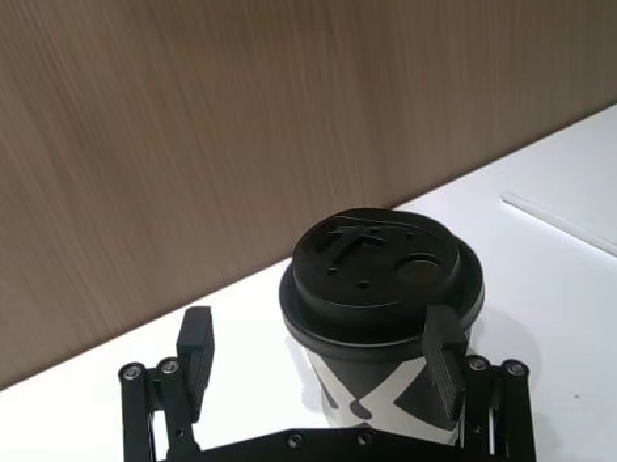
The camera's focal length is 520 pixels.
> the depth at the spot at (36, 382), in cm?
36.3 cm
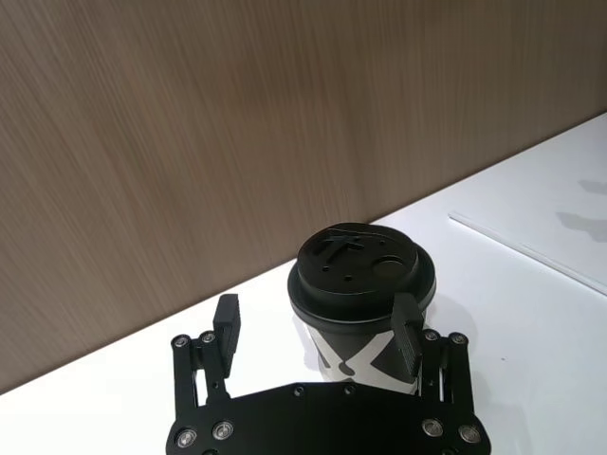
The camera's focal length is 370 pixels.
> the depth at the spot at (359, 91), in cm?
38.7 cm
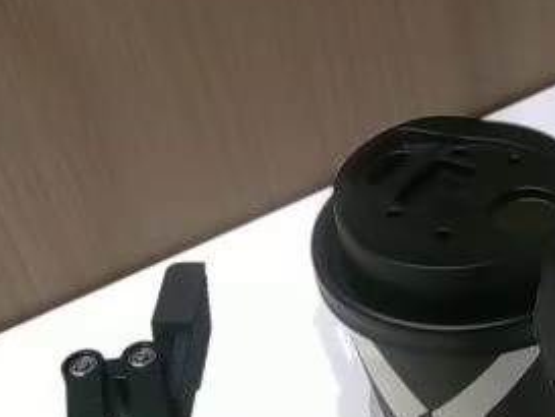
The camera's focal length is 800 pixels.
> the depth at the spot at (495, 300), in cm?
19.3 cm
